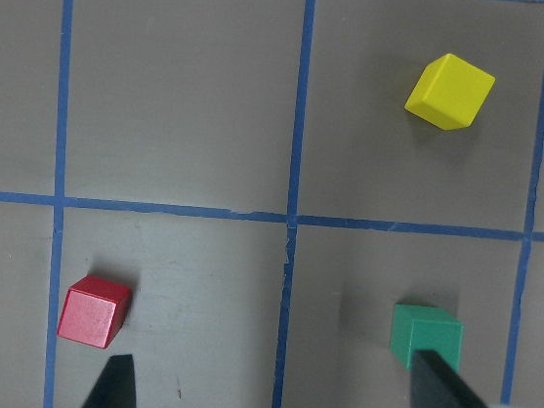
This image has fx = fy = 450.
the red block camera depth: 422 millimetres
grip width for the red block: 60 millimetres
